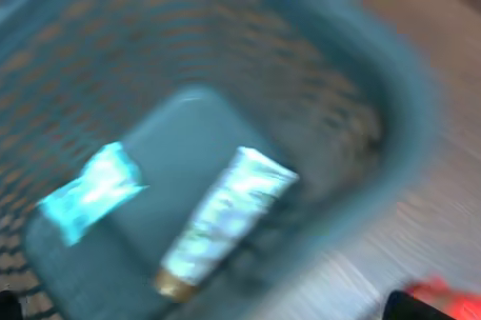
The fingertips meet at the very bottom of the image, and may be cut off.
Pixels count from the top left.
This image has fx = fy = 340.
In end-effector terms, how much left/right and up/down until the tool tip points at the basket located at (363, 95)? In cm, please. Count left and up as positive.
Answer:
[-12, 3]
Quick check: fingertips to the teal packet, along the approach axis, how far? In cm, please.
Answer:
34
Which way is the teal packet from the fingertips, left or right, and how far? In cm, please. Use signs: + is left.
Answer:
14
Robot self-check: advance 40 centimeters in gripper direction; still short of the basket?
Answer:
No
